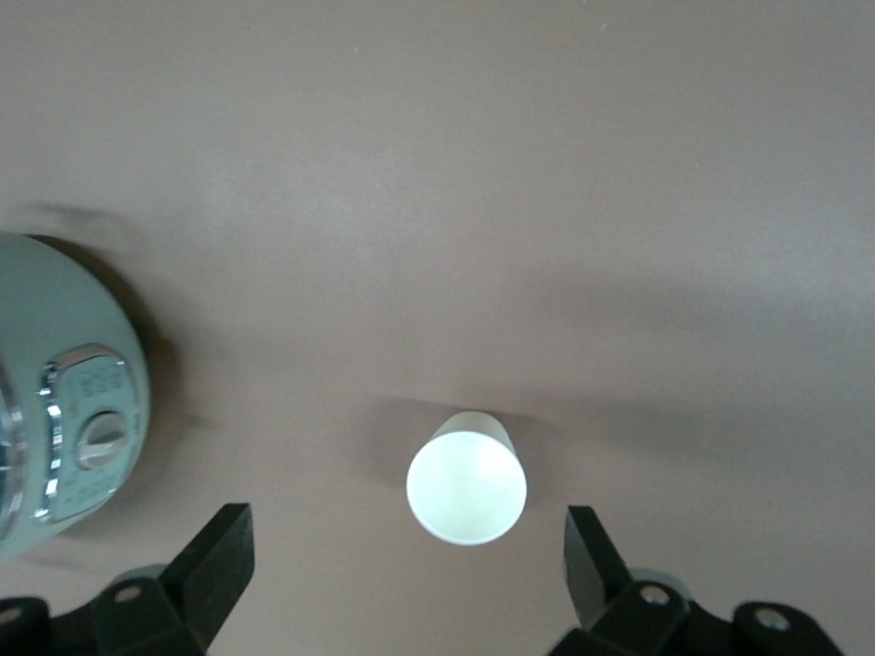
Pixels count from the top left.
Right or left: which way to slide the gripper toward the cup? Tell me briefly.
Going by the photo, right.
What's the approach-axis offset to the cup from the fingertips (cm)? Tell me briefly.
Around 17.2 cm forward.
